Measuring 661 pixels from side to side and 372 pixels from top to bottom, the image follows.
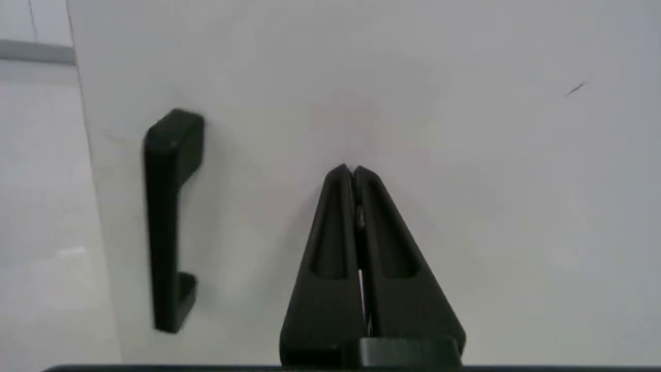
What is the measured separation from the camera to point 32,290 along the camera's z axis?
727 millimetres

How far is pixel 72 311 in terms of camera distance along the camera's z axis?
70.6cm

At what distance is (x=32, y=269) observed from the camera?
77.2 centimetres

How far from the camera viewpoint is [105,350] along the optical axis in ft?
2.13

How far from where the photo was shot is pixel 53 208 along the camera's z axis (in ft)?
3.08

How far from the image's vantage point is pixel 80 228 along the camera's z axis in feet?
2.94
